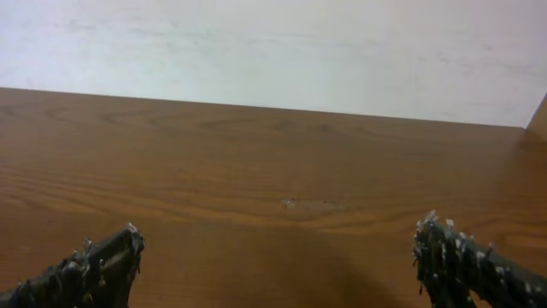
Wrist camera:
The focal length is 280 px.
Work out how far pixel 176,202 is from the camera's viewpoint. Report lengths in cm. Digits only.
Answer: 34.5
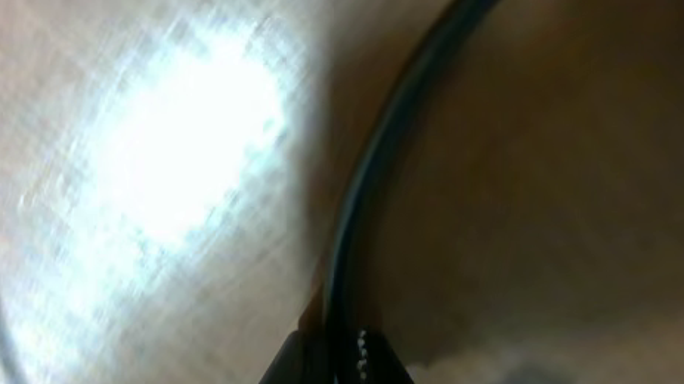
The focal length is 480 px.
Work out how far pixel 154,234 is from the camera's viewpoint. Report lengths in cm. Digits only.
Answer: 8.9
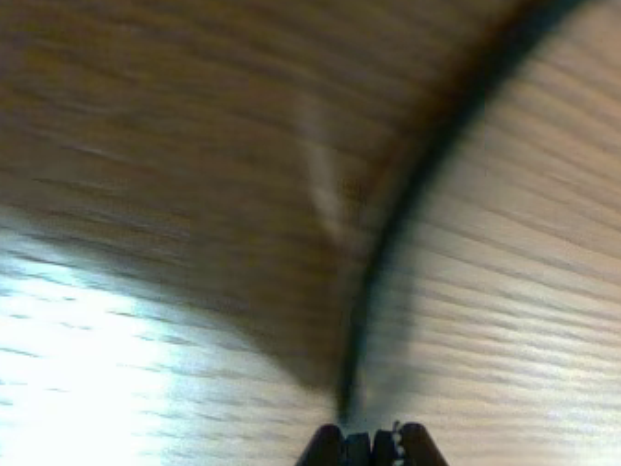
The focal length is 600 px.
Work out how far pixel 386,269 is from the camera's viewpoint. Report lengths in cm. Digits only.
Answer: 9.1
